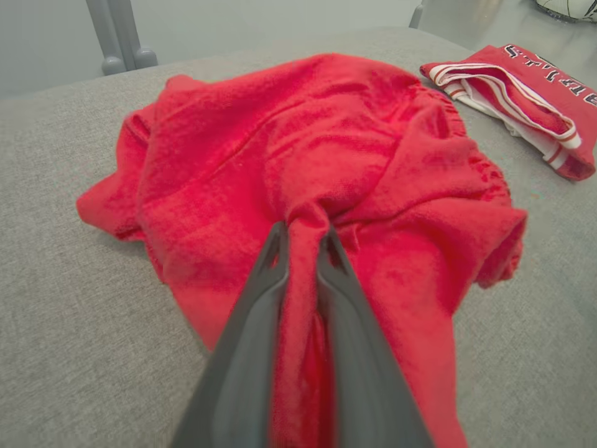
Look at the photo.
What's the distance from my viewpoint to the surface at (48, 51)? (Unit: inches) Roughly 17.8 in
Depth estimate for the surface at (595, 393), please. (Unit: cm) Roughly 15.8 cm
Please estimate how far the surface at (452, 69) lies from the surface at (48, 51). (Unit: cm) Roughly 58.8 cm
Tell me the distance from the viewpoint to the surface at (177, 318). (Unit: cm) Roughly 14.3 cm
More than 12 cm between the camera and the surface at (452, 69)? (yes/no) Yes
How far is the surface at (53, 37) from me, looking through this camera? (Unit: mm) Roughly 443 mm
